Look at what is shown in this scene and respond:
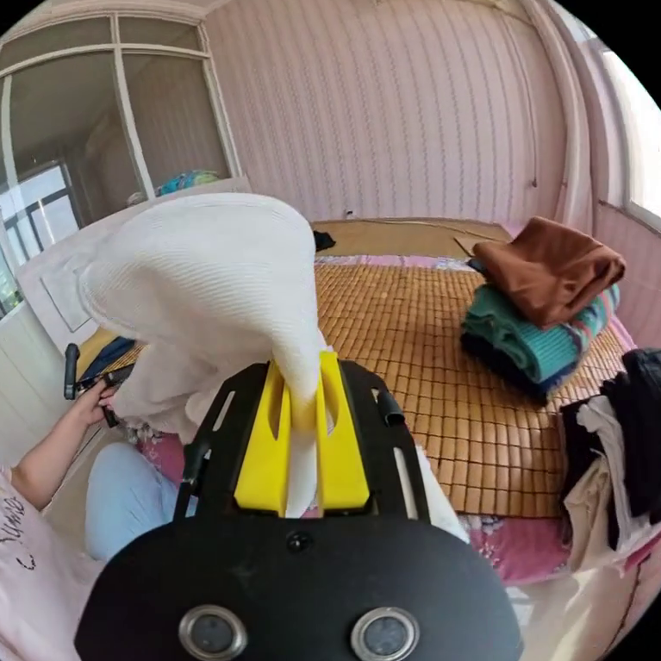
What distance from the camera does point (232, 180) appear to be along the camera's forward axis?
63.89 inches

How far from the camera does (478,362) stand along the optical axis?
1.449 feet

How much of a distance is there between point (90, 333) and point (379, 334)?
1.28m

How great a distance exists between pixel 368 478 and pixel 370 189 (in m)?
1.90

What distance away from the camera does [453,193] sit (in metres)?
1.44

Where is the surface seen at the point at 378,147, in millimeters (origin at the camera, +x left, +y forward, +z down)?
(-362, 1406, -1257)

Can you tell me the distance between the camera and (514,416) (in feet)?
1.08

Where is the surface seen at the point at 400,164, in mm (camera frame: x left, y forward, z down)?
(-504, 1437, -1146)

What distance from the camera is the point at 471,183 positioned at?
53.38 inches

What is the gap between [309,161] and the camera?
1.58 metres

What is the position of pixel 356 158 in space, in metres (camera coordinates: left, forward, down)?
(-0.212, 1.492, -1.223)

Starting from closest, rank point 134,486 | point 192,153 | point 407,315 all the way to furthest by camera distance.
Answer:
point 134,486 < point 407,315 < point 192,153

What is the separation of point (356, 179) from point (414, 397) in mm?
1697

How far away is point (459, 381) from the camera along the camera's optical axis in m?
0.41

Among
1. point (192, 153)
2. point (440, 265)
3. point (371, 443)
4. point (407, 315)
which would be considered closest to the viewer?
point (371, 443)

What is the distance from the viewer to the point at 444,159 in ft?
4.34

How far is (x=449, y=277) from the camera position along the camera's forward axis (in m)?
0.76

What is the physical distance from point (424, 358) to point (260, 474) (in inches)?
18.37

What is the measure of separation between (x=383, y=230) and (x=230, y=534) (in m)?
1.50

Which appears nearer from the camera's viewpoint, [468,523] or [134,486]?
[468,523]

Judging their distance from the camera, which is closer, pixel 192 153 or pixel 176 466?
pixel 176 466

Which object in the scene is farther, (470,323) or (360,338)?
(360,338)

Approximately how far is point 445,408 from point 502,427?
105 mm
